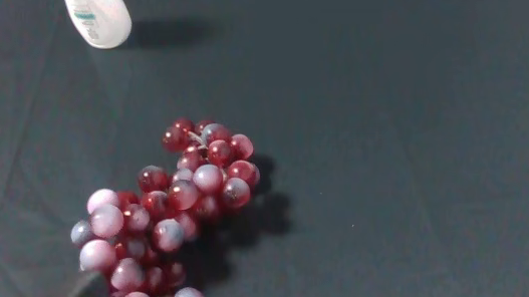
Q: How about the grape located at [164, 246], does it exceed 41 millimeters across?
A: No.
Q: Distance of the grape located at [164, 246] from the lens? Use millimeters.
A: About 376 millimeters.
